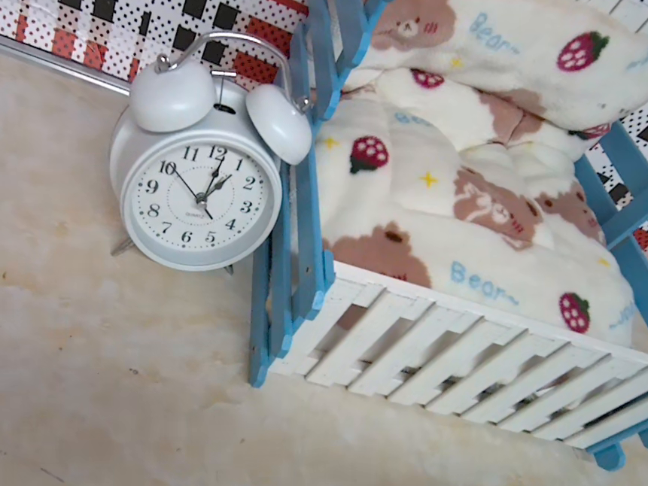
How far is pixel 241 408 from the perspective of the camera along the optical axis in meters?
0.315

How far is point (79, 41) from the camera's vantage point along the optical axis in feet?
1.558

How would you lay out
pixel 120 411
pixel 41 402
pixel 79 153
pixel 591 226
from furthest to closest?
1. pixel 591 226
2. pixel 79 153
3. pixel 120 411
4. pixel 41 402

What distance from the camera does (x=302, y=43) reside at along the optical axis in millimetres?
445

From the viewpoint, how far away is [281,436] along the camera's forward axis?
0.317 metres

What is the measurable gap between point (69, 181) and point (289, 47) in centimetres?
25.8

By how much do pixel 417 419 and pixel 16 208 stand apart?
1.051 feet

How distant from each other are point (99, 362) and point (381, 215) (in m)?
0.211

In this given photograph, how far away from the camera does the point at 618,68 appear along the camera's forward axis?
1.537ft

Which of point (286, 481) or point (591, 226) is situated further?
point (591, 226)

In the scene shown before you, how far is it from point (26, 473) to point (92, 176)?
0.218 meters

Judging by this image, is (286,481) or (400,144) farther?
(400,144)

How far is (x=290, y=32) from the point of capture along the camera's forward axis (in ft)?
1.656

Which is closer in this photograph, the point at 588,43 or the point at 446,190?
the point at 446,190

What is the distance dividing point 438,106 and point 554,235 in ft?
0.451

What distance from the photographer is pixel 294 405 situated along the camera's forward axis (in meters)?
0.338

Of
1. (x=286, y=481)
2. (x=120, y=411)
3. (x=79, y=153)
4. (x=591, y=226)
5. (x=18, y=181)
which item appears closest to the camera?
(x=120, y=411)

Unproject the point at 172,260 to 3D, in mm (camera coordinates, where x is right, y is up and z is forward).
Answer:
(-105, -11, 334)

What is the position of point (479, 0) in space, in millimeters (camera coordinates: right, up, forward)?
(107, 166, 423)

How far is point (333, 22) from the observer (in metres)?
0.403

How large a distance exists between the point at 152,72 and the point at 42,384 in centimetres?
17.5

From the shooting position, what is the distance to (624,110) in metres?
0.497

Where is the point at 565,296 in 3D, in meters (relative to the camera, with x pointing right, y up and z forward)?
(0.163, -0.038, 0.401)
